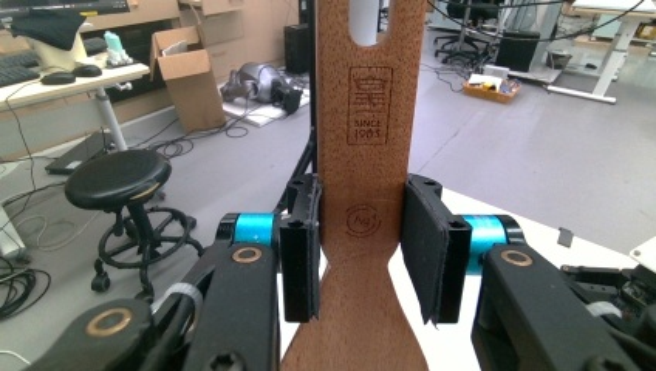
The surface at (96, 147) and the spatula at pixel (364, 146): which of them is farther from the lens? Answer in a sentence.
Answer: In this photo, of the surface at (96, 147) and the spatula at pixel (364, 146), the more distant one is the surface at (96, 147).
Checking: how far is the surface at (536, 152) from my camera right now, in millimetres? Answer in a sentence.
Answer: The surface at (536, 152) lies at roughly 2067 mm from the camera.
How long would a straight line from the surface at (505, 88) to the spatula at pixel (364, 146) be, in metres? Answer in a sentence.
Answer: The estimated distance from the spatula at pixel (364, 146) to the surface at (505, 88) is 3.127 m.
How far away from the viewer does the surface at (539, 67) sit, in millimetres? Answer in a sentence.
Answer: The surface at (539, 67) lies at roughly 3311 mm from the camera.
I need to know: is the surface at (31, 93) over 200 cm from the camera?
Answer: No.
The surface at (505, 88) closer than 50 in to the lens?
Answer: No.
